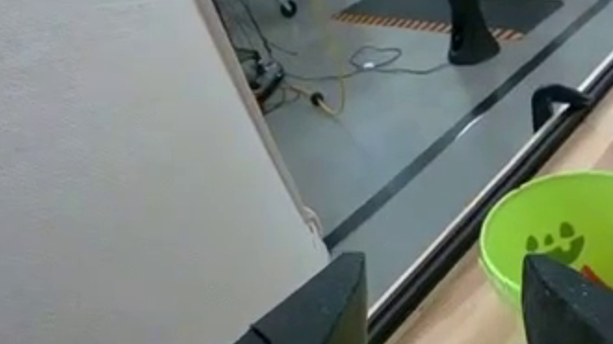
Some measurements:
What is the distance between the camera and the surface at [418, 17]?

~3.52 m

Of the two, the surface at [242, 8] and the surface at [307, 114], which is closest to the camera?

The surface at [307, 114]

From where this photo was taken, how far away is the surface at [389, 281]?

~1.81 m

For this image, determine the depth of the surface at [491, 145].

~2.23 m

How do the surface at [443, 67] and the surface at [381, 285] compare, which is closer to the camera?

The surface at [381, 285]

